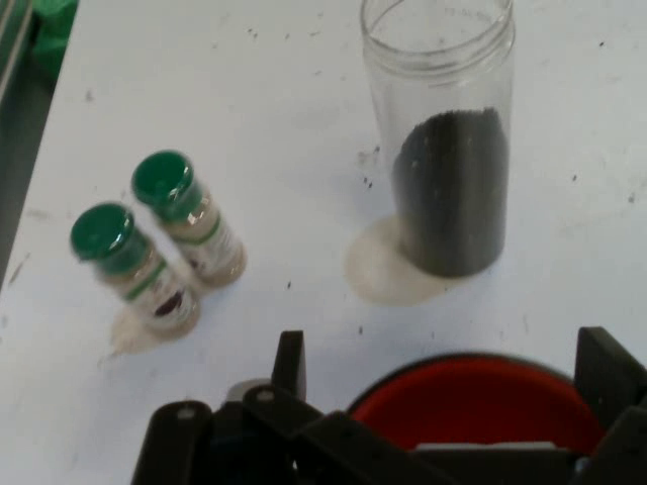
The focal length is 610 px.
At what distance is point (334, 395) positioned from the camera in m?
0.37

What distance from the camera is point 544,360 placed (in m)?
0.35

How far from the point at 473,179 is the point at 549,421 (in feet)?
0.40

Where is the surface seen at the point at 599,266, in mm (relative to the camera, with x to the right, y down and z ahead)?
(165, 14, 369)

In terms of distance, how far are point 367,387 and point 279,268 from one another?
0.11 metres

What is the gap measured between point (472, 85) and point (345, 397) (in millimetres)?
198

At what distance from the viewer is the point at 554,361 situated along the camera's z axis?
1.133 ft

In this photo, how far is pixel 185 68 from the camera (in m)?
0.56

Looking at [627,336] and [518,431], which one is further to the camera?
[627,336]

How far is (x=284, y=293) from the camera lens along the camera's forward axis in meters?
0.41

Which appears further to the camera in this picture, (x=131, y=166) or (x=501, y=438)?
(x=131, y=166)

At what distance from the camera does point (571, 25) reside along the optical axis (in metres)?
0.48

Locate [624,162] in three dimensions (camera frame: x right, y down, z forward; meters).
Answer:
(0.196, -0.053, 0.402)

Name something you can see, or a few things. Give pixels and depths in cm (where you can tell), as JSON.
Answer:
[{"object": "open clear jar", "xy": [444, 152]}, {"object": "red bowl", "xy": [475, 399], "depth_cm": 30.7}]

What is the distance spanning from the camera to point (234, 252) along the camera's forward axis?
0.41 m

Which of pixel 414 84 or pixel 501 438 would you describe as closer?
pixel 414 84

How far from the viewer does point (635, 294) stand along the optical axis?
354 millimetres

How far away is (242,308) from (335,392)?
0.09 metres
